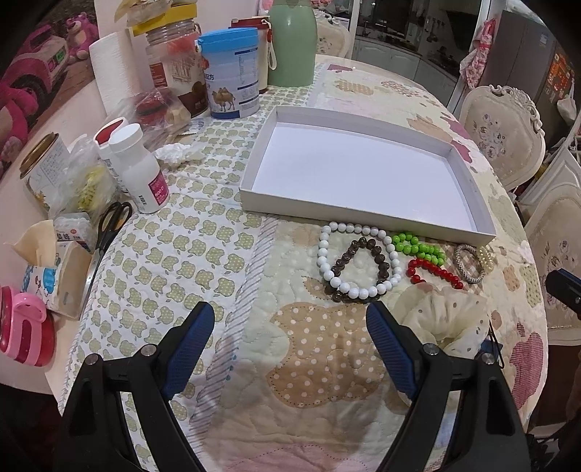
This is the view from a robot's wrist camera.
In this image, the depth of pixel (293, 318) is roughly 189 mm.
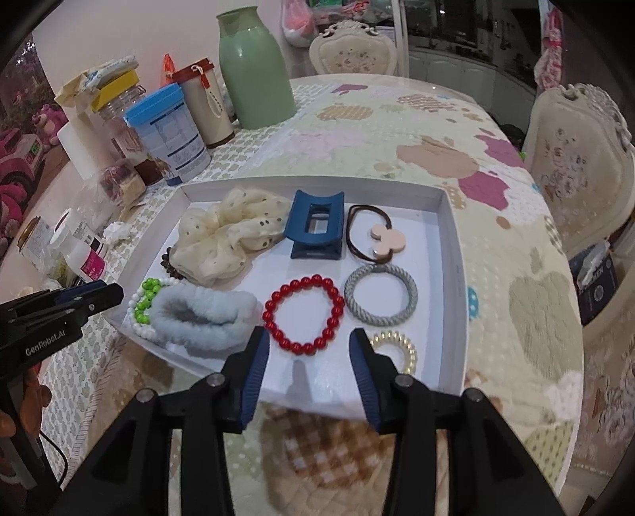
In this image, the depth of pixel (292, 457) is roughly 137 mm.
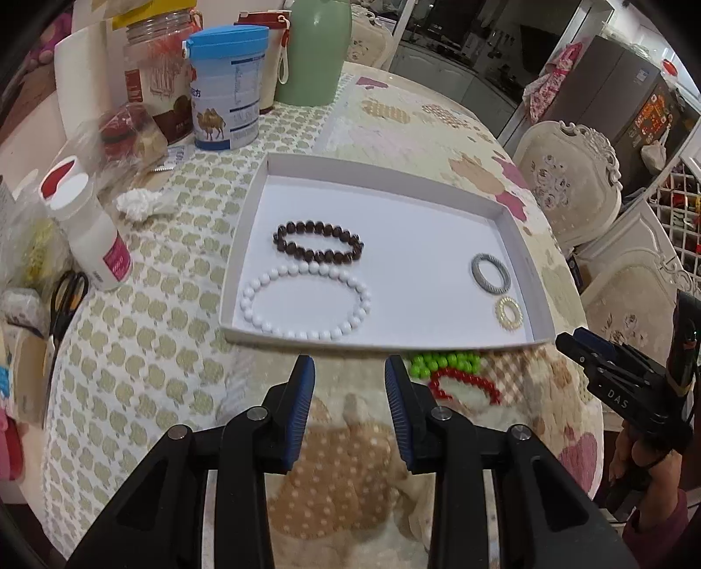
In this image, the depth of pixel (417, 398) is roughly 87 mm.
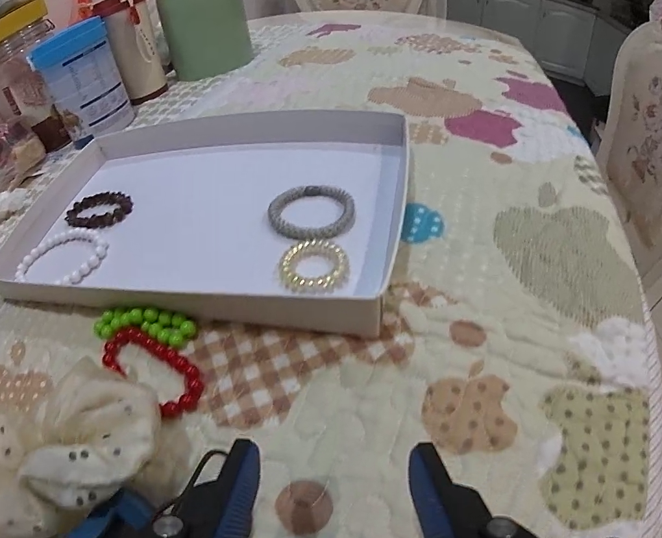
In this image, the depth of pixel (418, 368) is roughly 197 mm.
